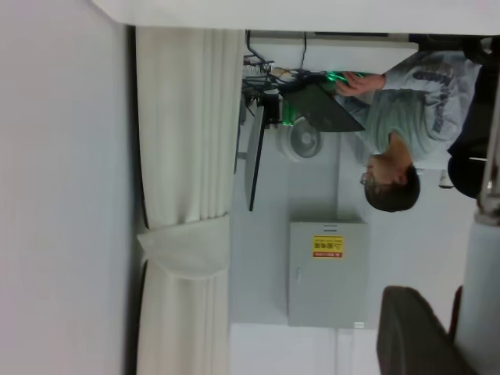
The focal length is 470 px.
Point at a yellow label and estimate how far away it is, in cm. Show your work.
Position in the image: (326, 246)
Opposite edges: (312, 247), (343, 247)
Apparent size = 343 - 312 = 31 px
Actual size ≈ 22.9 cm
Depth = focal length * actual size / apparent size = 470 * 22.9 / 31 = 347.2 cm
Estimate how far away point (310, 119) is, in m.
2.15
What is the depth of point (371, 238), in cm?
359.1
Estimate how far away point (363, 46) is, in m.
1.24
